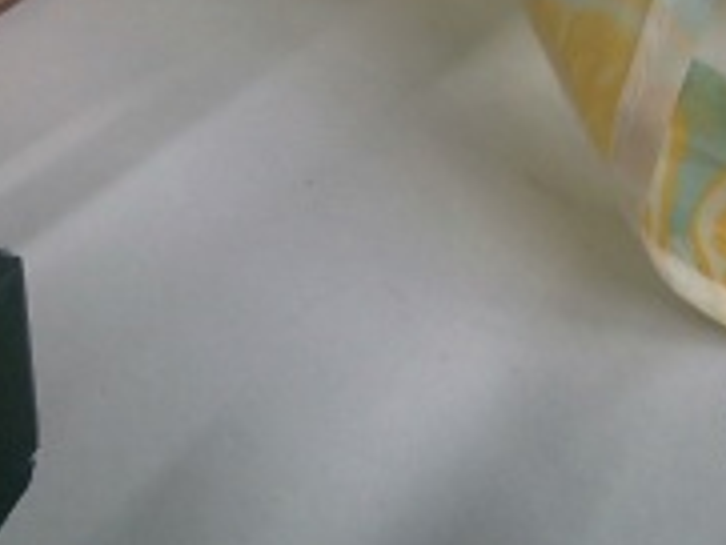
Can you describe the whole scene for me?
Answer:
A mostly bare, pale grey-white surface fills the view, with soft bands of light and shadow across it. Part of an item with a yellow, teal and white pattern comes in at the upper right. A dark, blocky shape pokes in at the left edge, and the picture is rather blurry.
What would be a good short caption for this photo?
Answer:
Patterned item on a pale surface
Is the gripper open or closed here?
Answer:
Can't tell from this view
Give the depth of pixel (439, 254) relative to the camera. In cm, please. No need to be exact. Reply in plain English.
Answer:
Pixel (439, 254) has a depth from the camera of 16 centimeters.
